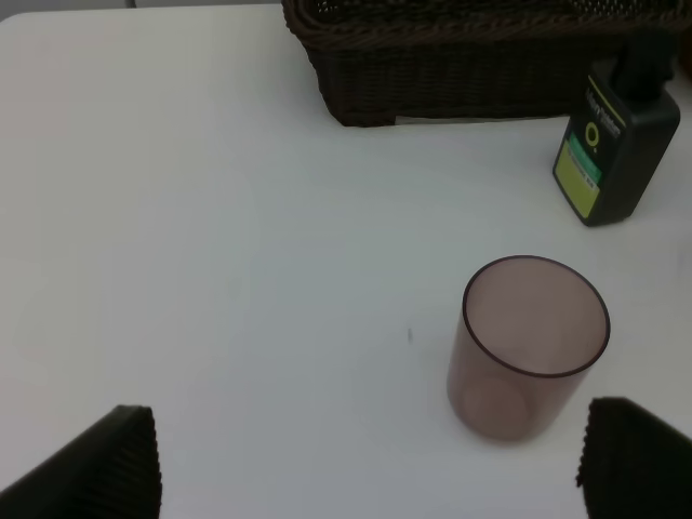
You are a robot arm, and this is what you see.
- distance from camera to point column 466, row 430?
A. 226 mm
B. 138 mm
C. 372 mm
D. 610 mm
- C.
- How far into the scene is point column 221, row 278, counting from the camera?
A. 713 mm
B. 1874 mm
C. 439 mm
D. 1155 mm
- C.
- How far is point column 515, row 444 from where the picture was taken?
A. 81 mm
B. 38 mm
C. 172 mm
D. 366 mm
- D.
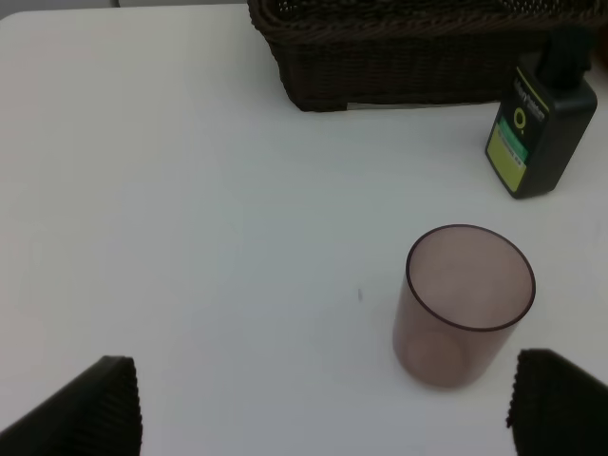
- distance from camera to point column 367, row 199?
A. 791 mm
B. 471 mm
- B.
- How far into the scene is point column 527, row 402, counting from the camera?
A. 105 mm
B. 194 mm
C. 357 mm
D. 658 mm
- A.
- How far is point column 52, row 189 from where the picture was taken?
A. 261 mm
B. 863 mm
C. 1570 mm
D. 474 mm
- D.
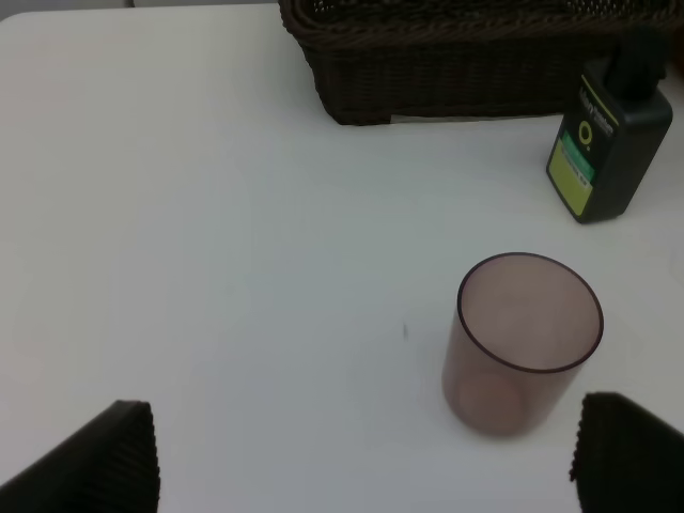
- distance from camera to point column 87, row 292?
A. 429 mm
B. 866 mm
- A.
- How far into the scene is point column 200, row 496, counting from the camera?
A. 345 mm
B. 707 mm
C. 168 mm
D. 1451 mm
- A.
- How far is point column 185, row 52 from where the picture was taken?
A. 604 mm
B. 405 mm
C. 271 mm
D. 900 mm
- A.
